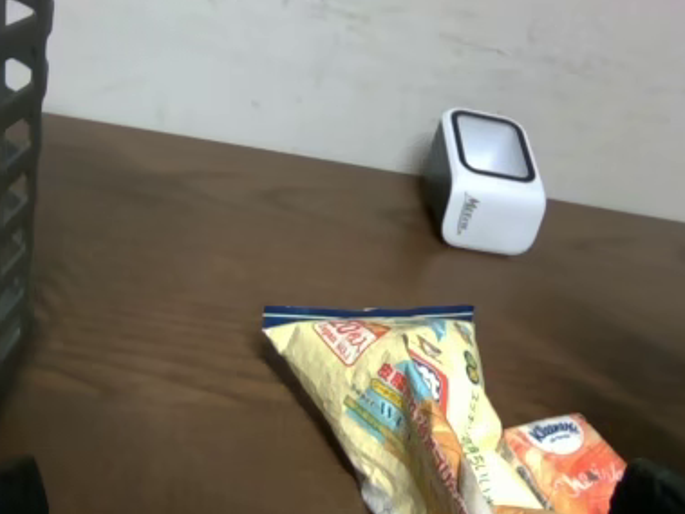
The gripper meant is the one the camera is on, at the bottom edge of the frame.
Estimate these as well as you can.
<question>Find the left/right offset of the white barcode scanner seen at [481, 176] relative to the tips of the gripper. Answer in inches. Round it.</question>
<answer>5 in right to line up with the white barcode scanner seen at [481, 176].</answer>
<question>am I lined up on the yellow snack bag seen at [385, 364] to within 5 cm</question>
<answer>no</answer>
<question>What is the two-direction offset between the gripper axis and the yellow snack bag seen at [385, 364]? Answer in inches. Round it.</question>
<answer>In the tool frame, pointing the fingers straight at the yellow snack bag seen at [385, 364] calls for a shift of 1 in right and 4 in down.</answer>
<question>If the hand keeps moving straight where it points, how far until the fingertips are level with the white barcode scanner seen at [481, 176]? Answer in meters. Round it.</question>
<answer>Looks like 0.42 m.</answer>
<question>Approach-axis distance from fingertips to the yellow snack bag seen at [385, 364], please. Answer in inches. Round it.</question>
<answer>Close to 7 in.</answer>
